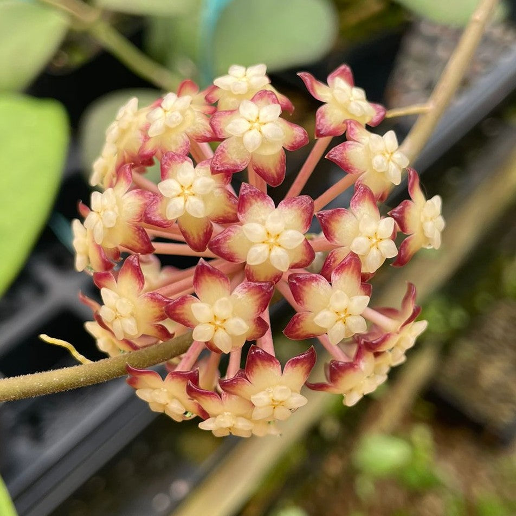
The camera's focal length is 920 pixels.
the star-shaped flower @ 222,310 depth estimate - 10.4 cm.
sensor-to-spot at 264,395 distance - 10.7 cm.
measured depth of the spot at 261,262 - 10.5 cm.
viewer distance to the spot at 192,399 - 11.1 cm.
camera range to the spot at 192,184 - 10.6 cm.
